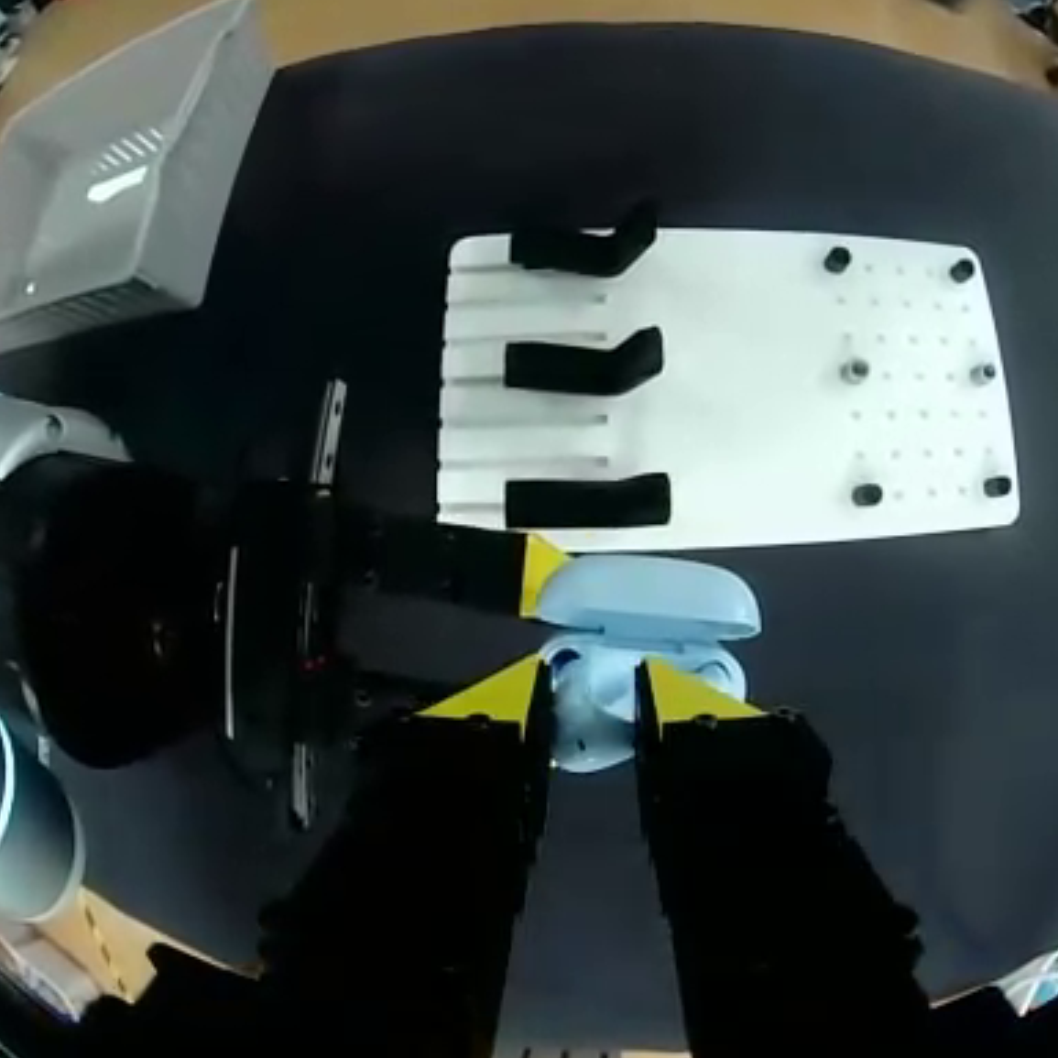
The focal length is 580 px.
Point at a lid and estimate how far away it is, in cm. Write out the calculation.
Position in the image: (647, 597)
Edge pixels: (546, 590), (757, 608)
Size in pixels = sqrt((757 - 546)^2 + (608 - 590)^2) = 212 px
Physical size ≈ 4.4 cm
Depth = focal length * physical size / size in pixels = 580 * 4.4 / 212 = 12.0 cm
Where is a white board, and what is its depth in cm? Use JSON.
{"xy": [765, 438], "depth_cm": 26.5}
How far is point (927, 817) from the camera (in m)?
0.236
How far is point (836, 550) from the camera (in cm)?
26.0
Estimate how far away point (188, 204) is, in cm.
25.4
